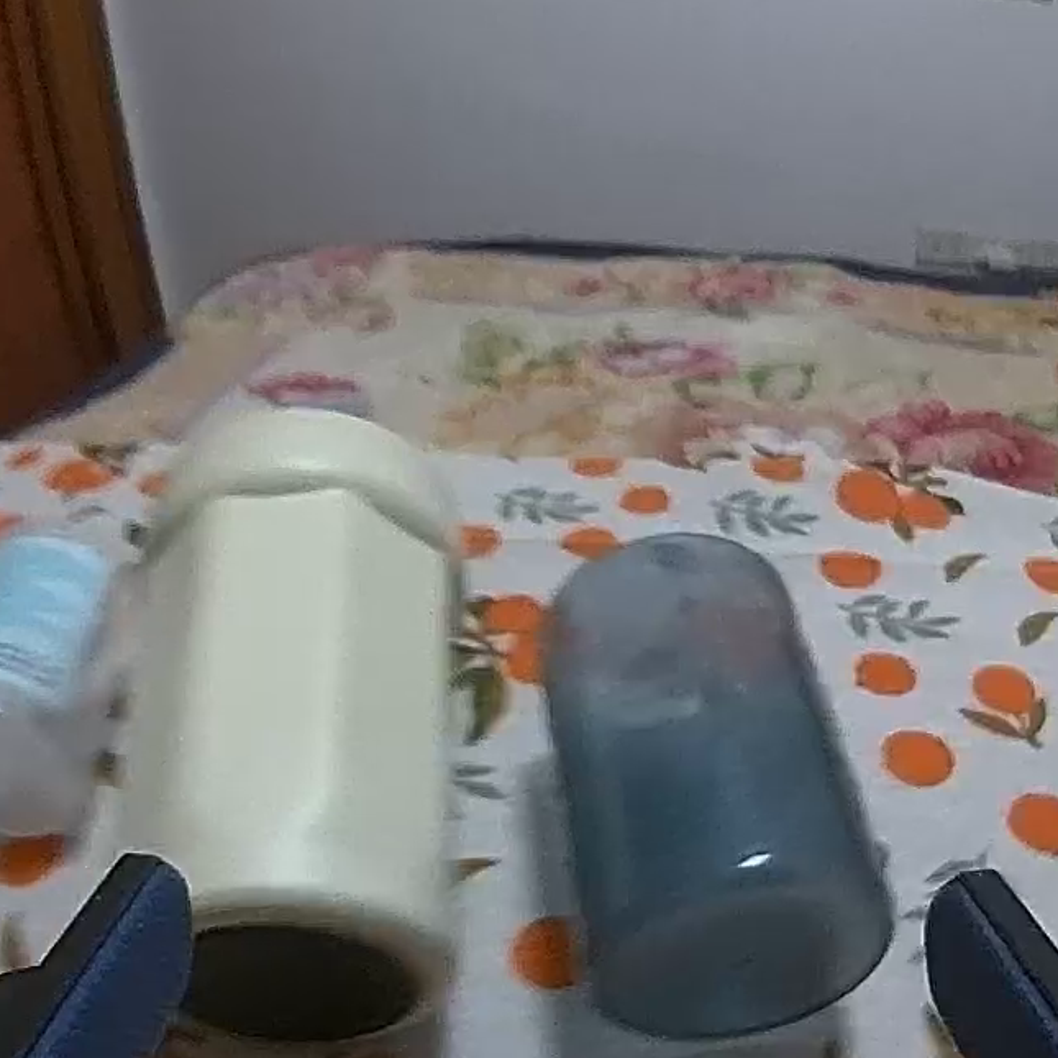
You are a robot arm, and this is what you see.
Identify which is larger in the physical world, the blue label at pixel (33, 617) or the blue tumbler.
The blue tumbler.

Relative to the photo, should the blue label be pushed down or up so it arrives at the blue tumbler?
Down.

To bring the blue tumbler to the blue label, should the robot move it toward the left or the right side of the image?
Left.

